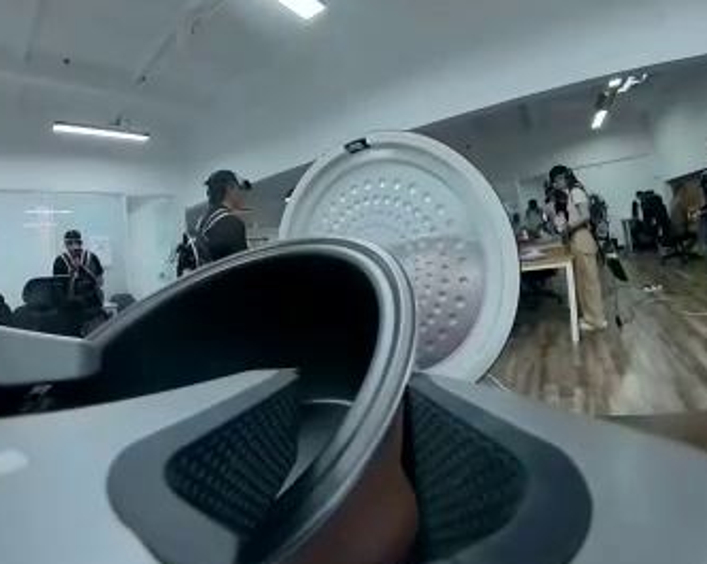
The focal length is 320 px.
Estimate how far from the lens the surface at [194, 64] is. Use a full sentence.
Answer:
The depth at the surface at [194, 64] is 3.24 m.
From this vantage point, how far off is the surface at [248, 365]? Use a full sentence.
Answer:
The camera is separated from the surface at [248, 365] by 0.19 m.
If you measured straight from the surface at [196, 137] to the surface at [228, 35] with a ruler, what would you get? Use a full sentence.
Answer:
As the crow flies, the surface at [196, 137] to the surface at [228, 35] is 2.37 m.
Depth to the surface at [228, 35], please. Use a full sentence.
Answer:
The camera's distance to the surface at [228, 35] comes out to 2.79 m.
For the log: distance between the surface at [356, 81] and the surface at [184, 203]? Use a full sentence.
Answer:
Going straight from the surface at [356, 81] to the surface at [184, 203] covers 3.98 m.
